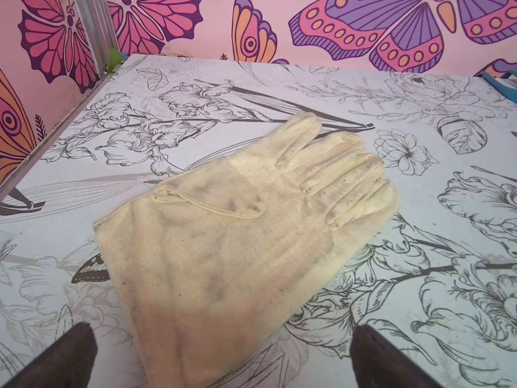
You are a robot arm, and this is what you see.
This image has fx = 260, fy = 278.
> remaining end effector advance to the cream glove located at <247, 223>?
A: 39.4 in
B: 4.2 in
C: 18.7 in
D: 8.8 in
B
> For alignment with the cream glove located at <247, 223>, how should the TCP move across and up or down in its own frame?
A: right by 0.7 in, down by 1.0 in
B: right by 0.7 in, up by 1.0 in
A
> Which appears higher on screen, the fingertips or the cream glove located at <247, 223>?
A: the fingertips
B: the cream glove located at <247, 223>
B
